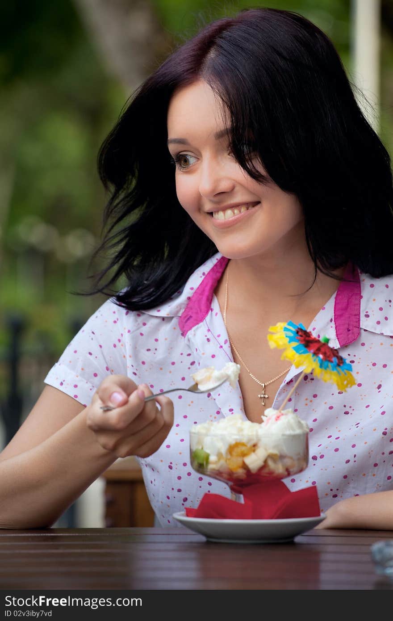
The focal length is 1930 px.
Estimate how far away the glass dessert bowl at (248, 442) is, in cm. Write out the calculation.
Edges: (189, 453), (308, 440)
Actual size ≈ 11.2 cm
Size in the image = sqrt((308 - 189)^2 + (453 - 440)^2) = 120 px
Distance from the camera = focal length * actual size / size in the image = 1930 * 11.2 / 120 = 180.1 cm
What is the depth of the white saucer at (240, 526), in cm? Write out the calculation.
Edges: (173, 518), (321, 521)
Actual size ≈ 14.0 cm
Size in the image = sqrt((321 - 173)^2 + (521 - 518)^2) = 148 px
Distance from the camera = focal length * actual size / size in the image = 1930 * 14.0 / 148 = 182.6 cm
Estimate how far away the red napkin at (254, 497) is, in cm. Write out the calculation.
Edges: (185, 509), (320, 509)
Actual size ≈ 12.8 cm
Size in the image = 320 - 185 = 135 px
Distance from the camera = focal length * actual size / size in the image = 1930 * 12.8 / 135 = 183.0 cm
